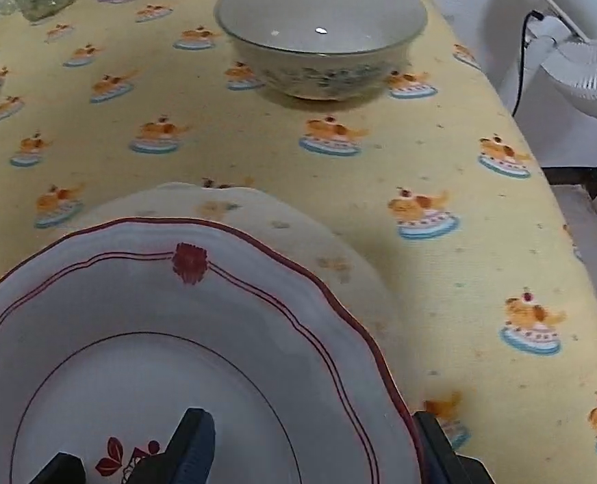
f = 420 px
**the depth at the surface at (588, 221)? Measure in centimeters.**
107.5

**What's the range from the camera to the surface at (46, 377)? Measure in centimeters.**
12.7

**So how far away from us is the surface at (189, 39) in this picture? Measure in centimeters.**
32.8

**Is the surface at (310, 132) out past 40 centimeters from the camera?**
no

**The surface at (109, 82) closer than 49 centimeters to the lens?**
yes

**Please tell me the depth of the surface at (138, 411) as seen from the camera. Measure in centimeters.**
12.4

